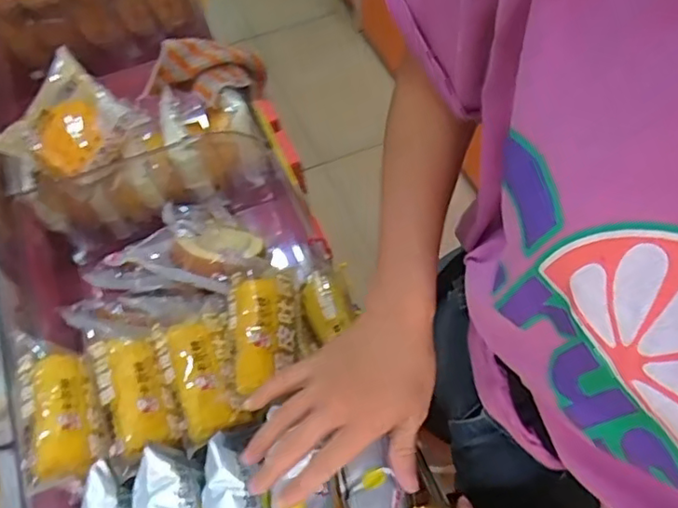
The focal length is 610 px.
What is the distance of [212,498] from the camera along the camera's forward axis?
445 millimetres

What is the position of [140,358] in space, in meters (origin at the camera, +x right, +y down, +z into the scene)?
(-0.169, 0.089, 0.518)

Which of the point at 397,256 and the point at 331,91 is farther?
the point at 331,91

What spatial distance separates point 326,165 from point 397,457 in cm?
141.8

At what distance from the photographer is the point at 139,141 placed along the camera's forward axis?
0.73 m

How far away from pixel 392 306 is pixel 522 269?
15.0cm

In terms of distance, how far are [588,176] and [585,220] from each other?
0.02 metres

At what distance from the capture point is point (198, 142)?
2.249 ft

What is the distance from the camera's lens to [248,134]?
71.9cm

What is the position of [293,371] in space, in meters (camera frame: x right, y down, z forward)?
(-0.033, 0.086, 0.443)

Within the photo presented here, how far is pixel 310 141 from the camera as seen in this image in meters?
1.79

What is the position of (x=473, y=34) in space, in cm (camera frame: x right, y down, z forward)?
(7.8, -12.8, 35.4)

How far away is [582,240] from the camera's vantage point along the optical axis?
0.869 feet

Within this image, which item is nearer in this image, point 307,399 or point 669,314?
point 669,314

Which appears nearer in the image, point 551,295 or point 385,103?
point 551,295

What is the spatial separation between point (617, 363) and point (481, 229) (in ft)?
0.65

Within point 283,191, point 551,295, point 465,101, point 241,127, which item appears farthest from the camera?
point 283,191

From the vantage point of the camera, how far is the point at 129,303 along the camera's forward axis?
0.62 metres

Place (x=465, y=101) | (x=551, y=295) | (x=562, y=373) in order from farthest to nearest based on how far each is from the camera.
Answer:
(x=465, y=101) > (x=562, y=373) > (x=551, y=295)

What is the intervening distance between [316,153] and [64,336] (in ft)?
3.81

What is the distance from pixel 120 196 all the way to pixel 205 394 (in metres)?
0.32

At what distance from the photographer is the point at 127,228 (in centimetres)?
75.7

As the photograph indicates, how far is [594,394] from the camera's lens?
0.31 m
